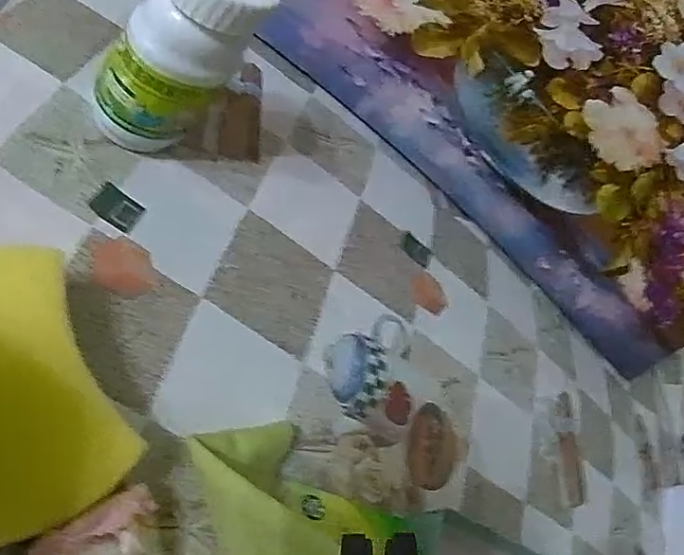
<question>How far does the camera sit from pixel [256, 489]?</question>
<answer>22.2 centimeters</answer>
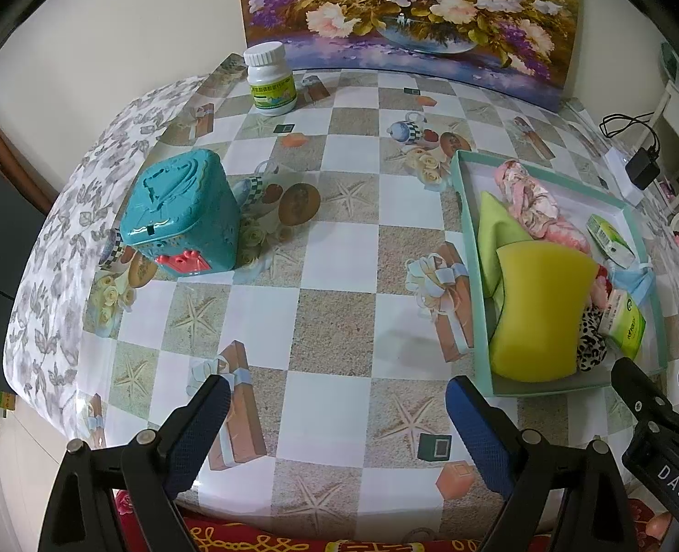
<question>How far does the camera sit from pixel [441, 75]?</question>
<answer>38.4 centimeters</answer>
